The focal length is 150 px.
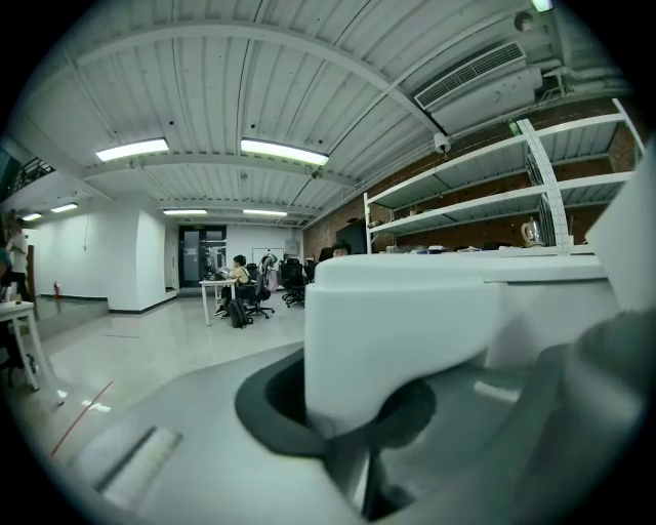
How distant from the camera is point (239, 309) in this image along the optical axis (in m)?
2.182

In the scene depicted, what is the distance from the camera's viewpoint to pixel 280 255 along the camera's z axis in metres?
4.901

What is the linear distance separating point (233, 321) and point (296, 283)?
187.6 cm

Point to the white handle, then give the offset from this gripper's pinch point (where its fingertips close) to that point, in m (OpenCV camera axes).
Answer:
[410,337], offset (0.036, -0.013, -0.036)

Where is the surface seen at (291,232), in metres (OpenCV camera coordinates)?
(-1.312, -1.093, 5.113)

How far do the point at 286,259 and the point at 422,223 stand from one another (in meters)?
3.213

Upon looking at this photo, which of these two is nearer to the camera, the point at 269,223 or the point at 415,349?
the point at 415,349

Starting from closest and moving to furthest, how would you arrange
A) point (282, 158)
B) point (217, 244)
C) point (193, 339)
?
point (193, 339) < point (282, 158) < point (217, 244)

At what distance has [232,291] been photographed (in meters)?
2.255

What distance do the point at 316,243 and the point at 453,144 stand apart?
168.98 inches

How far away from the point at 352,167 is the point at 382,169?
0.657 meters

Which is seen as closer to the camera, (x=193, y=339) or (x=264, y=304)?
(x=193, y=339)

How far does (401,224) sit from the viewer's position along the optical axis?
62.42 inches

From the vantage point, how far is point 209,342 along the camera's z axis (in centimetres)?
155.7

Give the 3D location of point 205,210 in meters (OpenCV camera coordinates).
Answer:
(-3.107, -1.341, 3.144)

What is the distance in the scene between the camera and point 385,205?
2.143 meters

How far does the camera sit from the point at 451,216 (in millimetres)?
1253

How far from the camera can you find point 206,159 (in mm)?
1773
